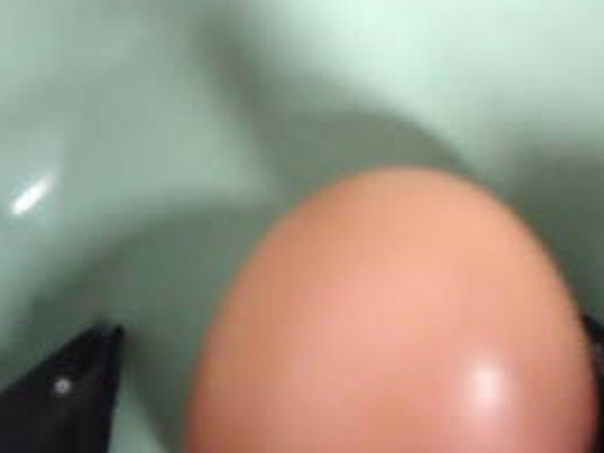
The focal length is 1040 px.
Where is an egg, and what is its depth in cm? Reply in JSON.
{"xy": [391, 431], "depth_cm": 9.2}
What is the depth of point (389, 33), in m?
0.13
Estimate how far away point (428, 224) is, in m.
0.10
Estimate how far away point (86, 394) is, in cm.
10.8
